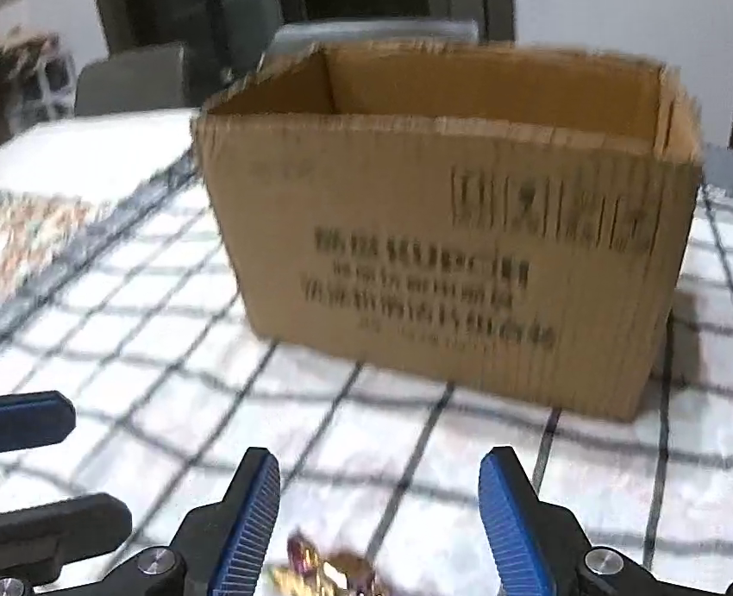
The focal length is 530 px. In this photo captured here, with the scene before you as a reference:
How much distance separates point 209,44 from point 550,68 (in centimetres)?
180.4

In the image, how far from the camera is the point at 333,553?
0.663ft

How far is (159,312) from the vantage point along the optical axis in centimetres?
37.5

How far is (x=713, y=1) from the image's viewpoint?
3.001 feet

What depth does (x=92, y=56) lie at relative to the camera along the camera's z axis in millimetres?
1841

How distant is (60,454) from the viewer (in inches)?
10.87

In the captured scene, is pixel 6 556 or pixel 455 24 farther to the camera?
pixel 455 24

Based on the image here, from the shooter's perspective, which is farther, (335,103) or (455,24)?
(455,24)

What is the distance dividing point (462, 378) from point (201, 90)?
1.962m

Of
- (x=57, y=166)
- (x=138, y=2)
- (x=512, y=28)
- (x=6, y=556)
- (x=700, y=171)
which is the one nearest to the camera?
(x=6, y=556)

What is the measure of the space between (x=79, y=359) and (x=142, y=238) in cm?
16.5

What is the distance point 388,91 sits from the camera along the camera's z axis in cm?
34.0

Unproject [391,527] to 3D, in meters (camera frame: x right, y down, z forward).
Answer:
(0.011, 0.103, 0.223)

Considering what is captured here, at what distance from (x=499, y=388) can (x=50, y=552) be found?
0.224 metres

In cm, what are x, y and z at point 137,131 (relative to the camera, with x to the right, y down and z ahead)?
(-38.0, -27.8, 79.6)

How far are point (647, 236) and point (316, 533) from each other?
0.618 feet

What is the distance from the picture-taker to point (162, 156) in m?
0.660

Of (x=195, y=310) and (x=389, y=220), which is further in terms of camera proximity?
(x=195, y=310)

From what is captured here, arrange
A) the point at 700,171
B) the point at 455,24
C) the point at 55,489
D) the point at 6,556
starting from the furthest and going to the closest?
the point at 455,24 > the point at 55,489 > the point at 700,171 > the point at 6,556

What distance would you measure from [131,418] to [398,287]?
0.590 ft

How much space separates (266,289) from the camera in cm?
29.8

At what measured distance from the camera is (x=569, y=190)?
181 millimetres

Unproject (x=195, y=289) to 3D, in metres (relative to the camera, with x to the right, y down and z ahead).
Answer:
(-0.131, -0.007, 0.393)
